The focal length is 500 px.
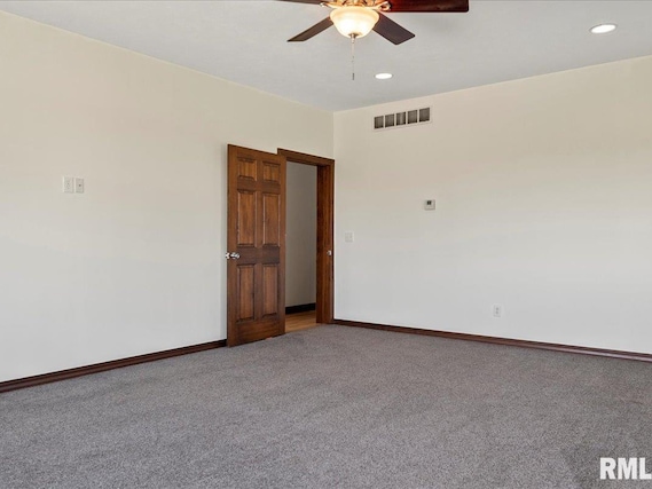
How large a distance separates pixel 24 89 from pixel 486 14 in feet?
11.1

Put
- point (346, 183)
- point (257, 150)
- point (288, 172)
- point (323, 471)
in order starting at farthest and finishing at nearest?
point (288, 172) → point (346, 183) → point (257, 150) → point (323, 471)

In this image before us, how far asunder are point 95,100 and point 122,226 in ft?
3.45

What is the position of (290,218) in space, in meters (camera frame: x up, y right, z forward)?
(0.41, -0.56, 7.76)

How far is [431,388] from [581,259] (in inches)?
88.4

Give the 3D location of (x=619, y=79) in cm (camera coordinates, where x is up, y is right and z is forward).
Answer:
(152, 271, 457)

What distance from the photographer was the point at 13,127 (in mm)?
3587

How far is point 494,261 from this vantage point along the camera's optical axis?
5.25 metres

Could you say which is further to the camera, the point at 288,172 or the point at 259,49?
the point at 288,172

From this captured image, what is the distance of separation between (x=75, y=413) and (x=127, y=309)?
135 centimetres

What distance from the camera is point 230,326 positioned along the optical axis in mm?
5025

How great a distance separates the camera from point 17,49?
3.62 metres

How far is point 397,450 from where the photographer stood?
2.51 metres

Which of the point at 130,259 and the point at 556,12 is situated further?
the point at 130,259

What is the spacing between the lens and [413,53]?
14.1ft

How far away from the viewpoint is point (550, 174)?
16.2 ft

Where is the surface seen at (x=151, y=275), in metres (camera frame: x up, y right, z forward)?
(-0.28, -1.57, 4.47)

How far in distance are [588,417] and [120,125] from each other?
412cm

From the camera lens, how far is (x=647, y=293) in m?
4.43

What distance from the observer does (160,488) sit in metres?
2.12

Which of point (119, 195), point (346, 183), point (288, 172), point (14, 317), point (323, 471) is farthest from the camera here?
point (288, 172)

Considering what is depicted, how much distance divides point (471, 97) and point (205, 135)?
2.87 meters
